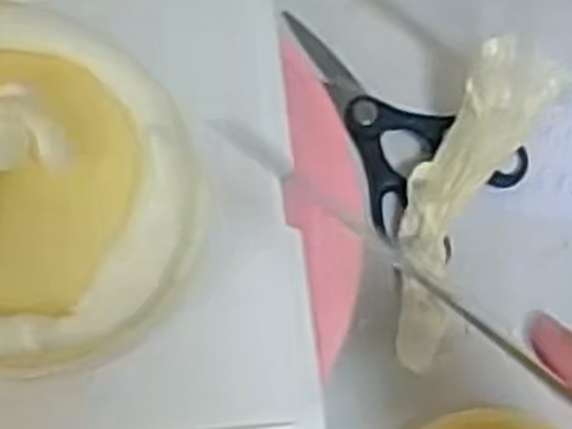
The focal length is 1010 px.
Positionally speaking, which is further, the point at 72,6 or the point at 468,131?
the point at 468,131

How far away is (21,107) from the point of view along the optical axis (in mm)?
408

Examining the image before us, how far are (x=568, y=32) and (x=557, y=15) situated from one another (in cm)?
1.2

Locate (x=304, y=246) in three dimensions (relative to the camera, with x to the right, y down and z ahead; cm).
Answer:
(0.9, 1.6, 49.7)

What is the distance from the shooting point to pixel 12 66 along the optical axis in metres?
0.414

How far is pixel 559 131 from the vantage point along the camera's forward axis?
26.32 inches

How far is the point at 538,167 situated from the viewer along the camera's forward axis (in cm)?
66.1

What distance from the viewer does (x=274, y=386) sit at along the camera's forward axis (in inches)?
18.94

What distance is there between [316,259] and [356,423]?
0.532ft

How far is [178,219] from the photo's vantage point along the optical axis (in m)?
0.406

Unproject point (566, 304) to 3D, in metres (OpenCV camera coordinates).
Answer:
(0.183, 0.058, 0.642)

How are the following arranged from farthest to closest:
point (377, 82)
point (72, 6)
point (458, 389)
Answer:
point (377, 82) > point (458, 389) > point (72, 6)

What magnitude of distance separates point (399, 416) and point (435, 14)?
0.247 metres

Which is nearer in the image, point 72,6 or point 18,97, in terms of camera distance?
point 18,97

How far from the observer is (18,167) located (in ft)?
1.319

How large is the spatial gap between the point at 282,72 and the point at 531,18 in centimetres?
16.1

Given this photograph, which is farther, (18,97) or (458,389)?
(458,389)

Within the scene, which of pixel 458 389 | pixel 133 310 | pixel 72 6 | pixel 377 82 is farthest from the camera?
pixel 377 82

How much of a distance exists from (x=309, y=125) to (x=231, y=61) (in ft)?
0.161

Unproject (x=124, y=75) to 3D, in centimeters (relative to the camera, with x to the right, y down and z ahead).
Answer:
(-6.5, -5.6, 42.2)

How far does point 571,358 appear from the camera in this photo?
1.134 feet

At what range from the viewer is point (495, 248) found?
0.641m

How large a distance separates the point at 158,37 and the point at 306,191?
0.334 feet
